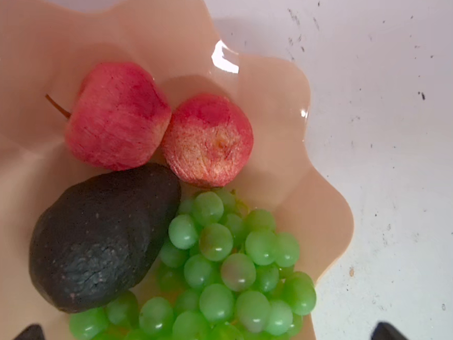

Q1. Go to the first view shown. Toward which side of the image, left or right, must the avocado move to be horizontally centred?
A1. Right.

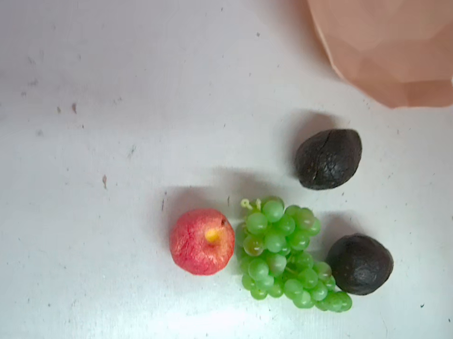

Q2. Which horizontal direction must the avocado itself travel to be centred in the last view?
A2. Left.

